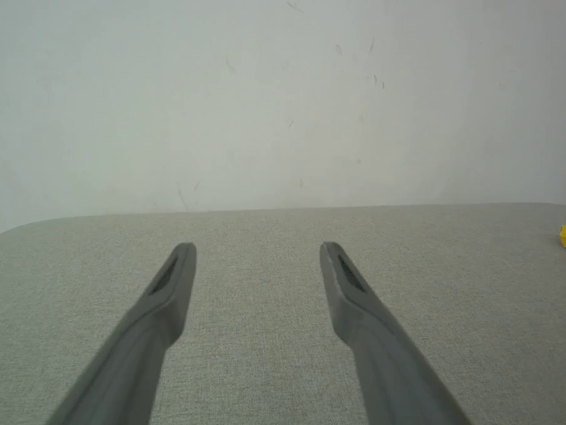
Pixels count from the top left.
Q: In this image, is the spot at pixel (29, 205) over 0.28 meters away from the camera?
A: Yes
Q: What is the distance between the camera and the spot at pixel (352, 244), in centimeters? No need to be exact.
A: Close to 38 centimeters.
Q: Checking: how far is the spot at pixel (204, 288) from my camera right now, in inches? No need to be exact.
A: Looks like 12 inches.
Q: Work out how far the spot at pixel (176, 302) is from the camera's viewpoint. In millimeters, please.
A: It's about 79 millimeters away.
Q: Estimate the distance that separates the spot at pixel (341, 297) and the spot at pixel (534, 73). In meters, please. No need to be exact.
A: Around 0.80 meters, point to point.
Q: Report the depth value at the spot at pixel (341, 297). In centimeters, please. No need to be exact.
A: Looks like 8 centimeters.
